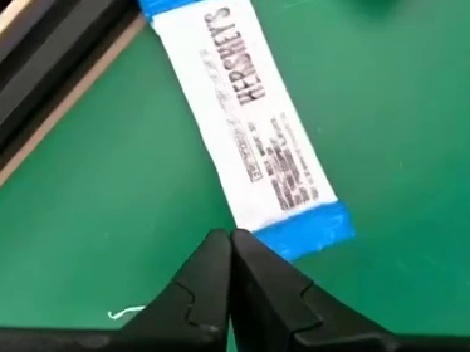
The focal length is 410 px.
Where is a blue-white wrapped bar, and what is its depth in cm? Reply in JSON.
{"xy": [248, 118], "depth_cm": 12.1}
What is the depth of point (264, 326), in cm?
6.8
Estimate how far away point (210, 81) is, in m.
0.123
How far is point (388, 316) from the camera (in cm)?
12.1
